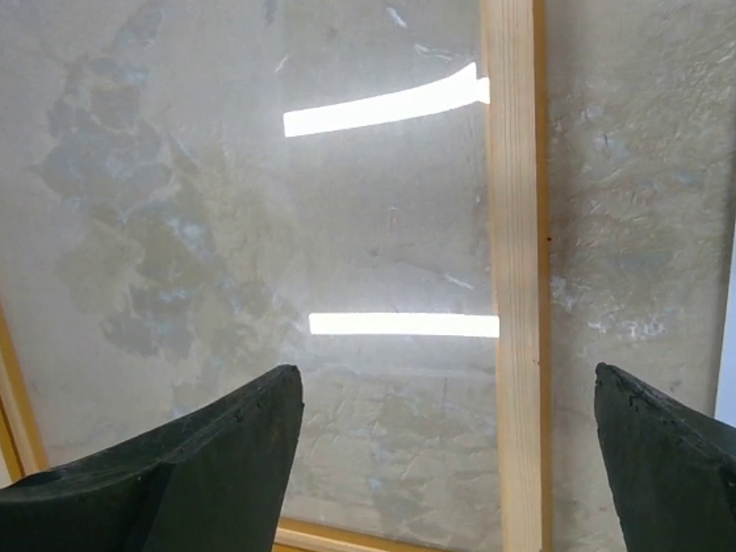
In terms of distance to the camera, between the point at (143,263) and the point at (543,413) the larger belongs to the point at (143,263).
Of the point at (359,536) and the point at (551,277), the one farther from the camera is the point at (359,536).
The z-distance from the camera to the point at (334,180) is 234 mm.
